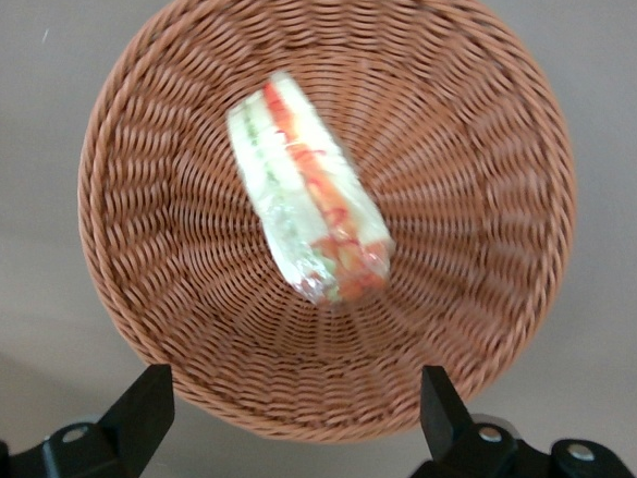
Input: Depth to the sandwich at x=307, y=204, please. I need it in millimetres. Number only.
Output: 220
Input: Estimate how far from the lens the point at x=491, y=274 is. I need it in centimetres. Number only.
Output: 26.7
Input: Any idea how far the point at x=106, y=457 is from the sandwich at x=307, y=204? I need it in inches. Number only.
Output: 5.8
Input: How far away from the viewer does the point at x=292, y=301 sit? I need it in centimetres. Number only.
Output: 30.4
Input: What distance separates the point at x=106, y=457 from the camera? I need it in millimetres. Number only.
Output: 98
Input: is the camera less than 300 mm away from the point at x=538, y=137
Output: Yes
